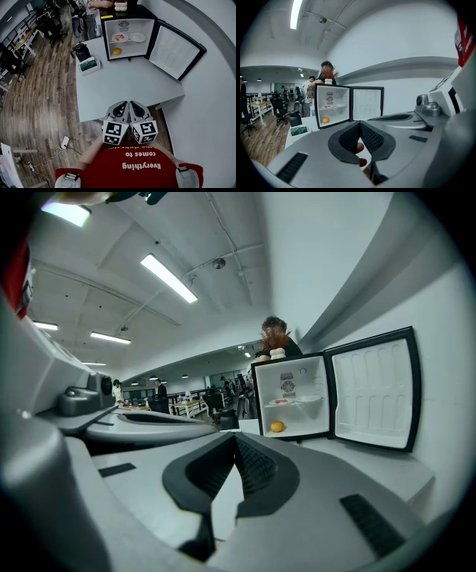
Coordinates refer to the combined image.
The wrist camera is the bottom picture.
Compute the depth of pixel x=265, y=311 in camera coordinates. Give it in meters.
2.730 m.

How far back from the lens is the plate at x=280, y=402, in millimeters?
666 mm.

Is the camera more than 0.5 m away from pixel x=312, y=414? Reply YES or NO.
YES.

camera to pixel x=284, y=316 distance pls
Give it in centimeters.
148.2 cm.

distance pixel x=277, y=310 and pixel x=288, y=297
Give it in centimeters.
76.2 cm.

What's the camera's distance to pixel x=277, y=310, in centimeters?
177.9 cm.

